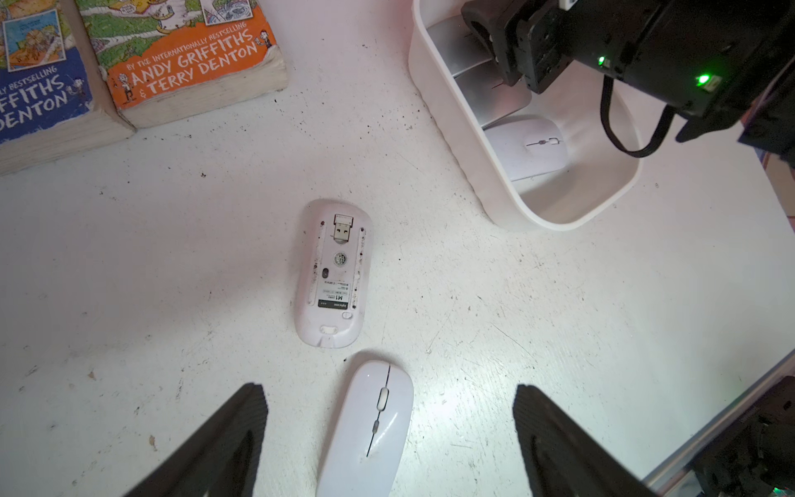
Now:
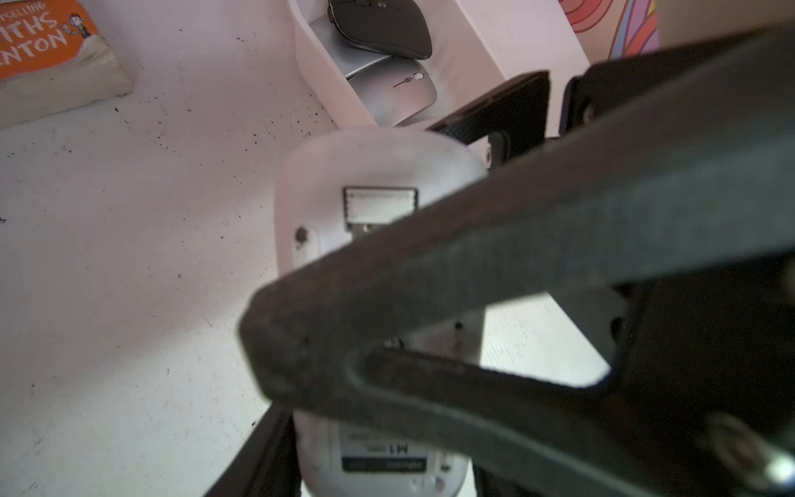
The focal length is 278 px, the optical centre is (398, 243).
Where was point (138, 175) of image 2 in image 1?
[284, 151]
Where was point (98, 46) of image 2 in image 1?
[275, 53]
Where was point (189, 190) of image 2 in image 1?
[317, 167]
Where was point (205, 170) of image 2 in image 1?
[329, 152]
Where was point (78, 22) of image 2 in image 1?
[265, 36]
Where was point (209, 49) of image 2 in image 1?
[341, 54]
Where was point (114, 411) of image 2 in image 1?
[255, 324]
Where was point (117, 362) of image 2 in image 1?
[259, 288]
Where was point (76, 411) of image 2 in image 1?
[233, 317]
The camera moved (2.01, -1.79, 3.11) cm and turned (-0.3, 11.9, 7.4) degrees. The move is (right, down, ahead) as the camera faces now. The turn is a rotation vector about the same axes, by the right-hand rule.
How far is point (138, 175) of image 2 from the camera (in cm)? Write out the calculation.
In image 1: (284, 151)
Lens distortion: small
Without the rotation = (284, 151) rotated by (0.3, -11.9, -7.4) degrees = (196, 159)
Disparity in x = 196 - 138 = 58 px
Pixels from centre = 196 - 398 = -202 px
Depth = (focal length * move right - pixels from centre * move ahead) / disparity = (278 * 2.01 - (-202) * 3.11) / 58 = (558.78 - (-628.22)) / 58 = 1187 / 58 = 20.5 cm
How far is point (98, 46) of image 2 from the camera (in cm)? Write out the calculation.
In image 1: (275, 53)
Lens distortion: small, but non-square pixels can throw off triangulation
Estimated depth ≈ 17.2 cm
